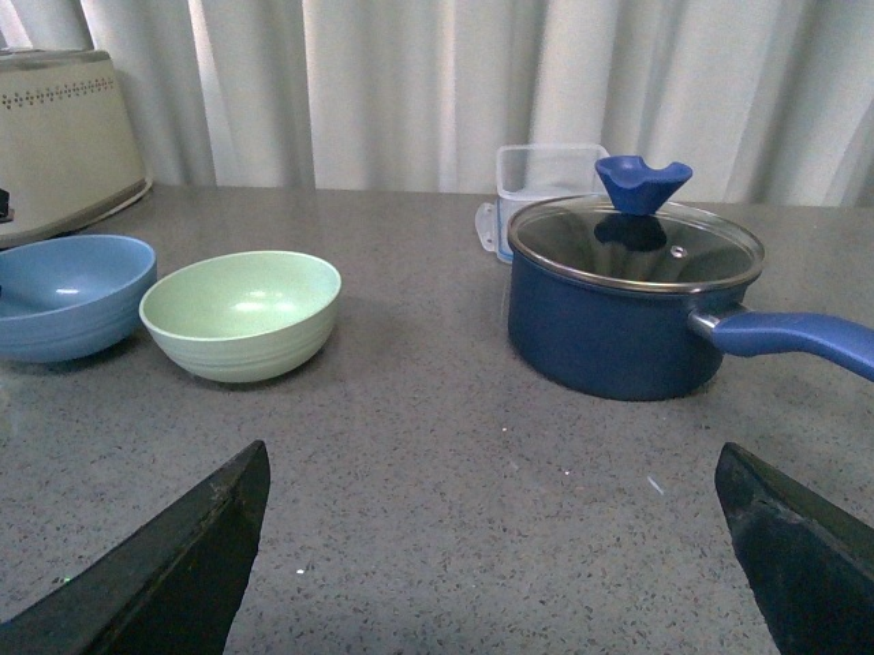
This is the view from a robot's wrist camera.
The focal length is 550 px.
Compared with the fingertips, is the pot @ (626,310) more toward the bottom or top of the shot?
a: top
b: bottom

a

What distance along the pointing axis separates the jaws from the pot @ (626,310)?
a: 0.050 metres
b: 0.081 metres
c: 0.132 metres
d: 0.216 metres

d

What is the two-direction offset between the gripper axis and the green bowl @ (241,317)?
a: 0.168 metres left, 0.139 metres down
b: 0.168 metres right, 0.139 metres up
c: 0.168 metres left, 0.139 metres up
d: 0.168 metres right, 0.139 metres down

a

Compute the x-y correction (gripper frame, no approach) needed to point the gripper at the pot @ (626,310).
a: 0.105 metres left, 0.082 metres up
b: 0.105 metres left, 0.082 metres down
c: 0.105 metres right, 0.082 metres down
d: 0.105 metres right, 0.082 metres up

c

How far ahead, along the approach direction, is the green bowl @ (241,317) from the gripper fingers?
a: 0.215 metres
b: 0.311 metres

b

